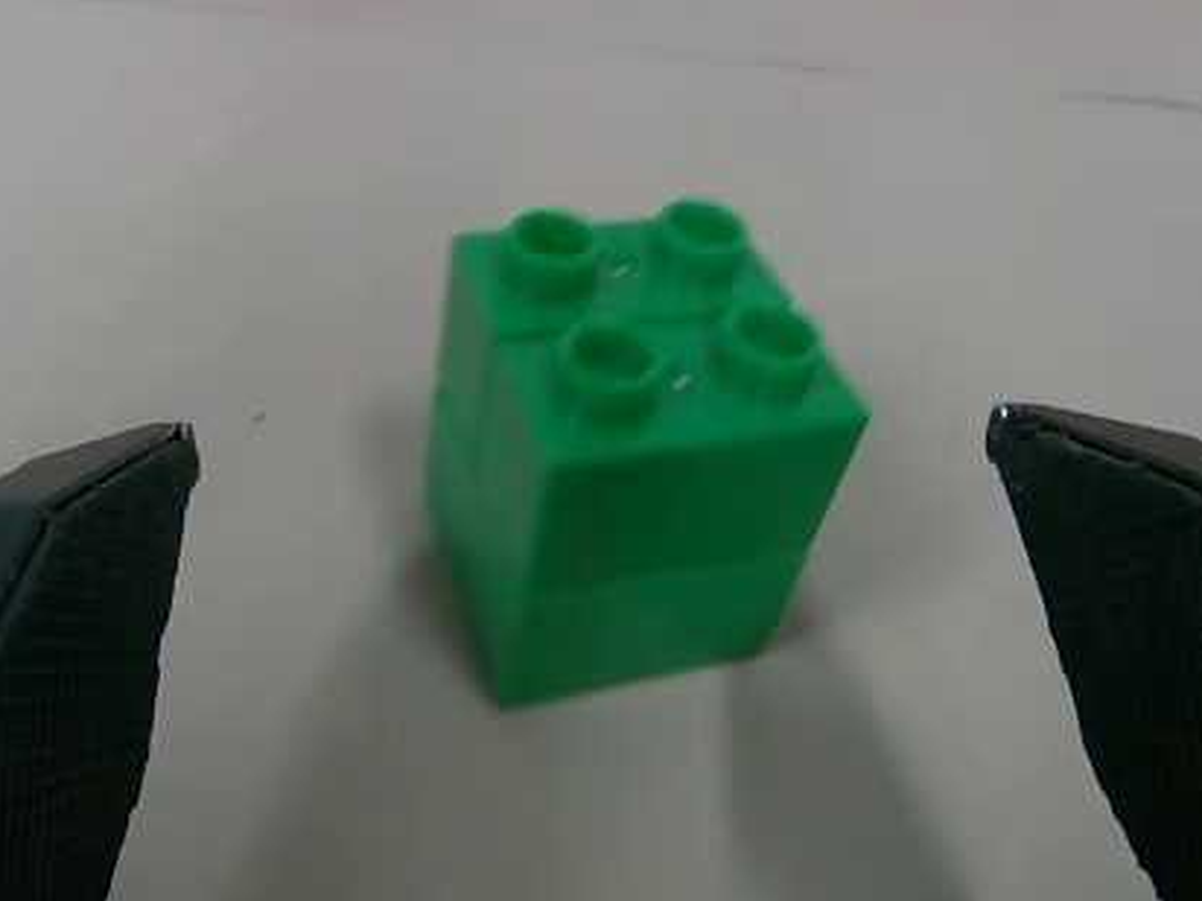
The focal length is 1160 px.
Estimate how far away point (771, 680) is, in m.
0.125
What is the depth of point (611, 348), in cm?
10.5
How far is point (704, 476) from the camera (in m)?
0.103
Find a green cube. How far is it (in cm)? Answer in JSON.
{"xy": [646, 438], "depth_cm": 10.0}
